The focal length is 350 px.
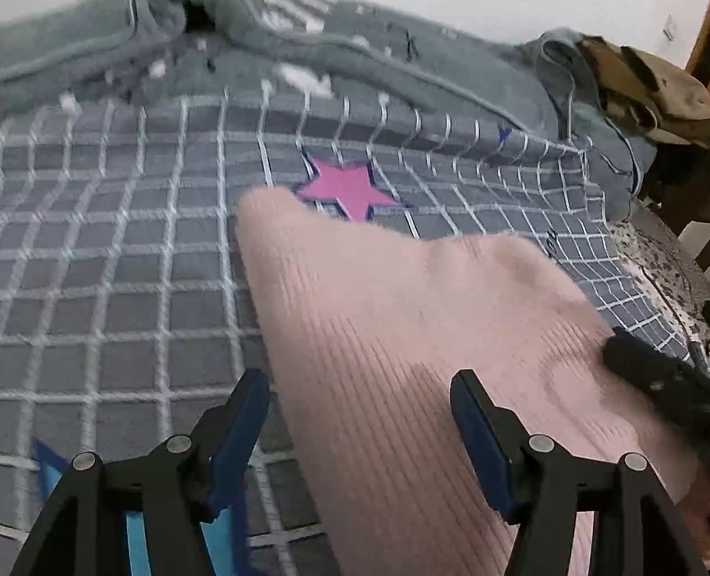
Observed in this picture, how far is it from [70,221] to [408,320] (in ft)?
0.876

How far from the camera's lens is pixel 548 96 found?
47.4cm

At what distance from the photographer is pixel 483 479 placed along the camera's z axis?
8.0 cm

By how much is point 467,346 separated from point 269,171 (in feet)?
0.785

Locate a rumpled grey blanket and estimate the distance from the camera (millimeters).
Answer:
(251, 41), 306 millimeters

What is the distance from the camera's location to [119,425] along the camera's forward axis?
13.1 cm

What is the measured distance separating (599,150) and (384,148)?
0.391 metres

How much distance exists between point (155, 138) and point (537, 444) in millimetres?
368

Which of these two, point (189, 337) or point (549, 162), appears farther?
point (549, 162)

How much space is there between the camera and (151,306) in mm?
186

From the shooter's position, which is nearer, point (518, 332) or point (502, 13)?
point (518, 332)

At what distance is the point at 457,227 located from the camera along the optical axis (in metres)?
0.331

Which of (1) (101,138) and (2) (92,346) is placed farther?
(1) (101,138)

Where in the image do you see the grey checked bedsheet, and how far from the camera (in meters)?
(110,289), 0.184 meters

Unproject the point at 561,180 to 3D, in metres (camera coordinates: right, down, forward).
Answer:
(0.332, -0.172, 0.471)

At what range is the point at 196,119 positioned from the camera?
0.290 metres

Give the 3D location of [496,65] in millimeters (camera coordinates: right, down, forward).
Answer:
(234, -372, 460)

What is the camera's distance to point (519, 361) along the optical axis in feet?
0.498

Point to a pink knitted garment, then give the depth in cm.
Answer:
(410,346), 14.4 cm

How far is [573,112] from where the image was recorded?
451mm
